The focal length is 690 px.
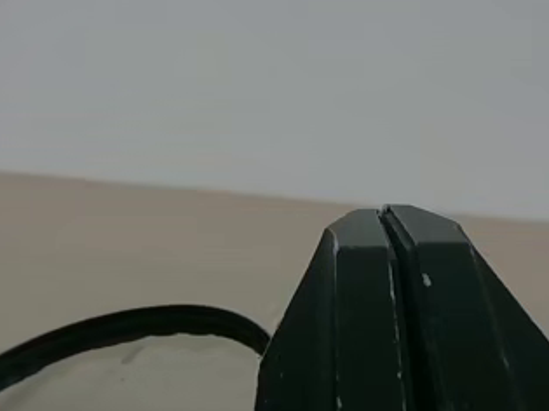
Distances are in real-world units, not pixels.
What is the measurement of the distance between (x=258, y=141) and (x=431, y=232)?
0.59m

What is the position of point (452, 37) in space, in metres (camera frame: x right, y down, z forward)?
(0.162, -0.153, 0.615)

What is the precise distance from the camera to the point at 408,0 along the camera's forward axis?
2.001 feet

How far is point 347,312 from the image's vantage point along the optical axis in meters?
0.07

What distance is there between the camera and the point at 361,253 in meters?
0.08

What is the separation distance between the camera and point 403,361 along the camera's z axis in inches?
2.64

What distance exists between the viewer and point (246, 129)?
0.67m

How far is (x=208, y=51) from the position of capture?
2.131ft

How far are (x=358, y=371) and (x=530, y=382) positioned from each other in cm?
1.6

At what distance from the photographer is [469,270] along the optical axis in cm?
7.6

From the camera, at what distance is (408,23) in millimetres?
616

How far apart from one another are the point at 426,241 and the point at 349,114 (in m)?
0.58

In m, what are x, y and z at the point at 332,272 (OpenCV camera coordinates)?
(0.007, 0.007, 0.078)

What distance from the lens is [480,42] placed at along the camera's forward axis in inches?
24.14

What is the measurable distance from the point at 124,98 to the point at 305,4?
0.20 meters

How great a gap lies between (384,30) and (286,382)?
59.0cm

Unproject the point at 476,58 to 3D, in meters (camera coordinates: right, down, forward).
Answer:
(0.185, -0.134, 0.618)
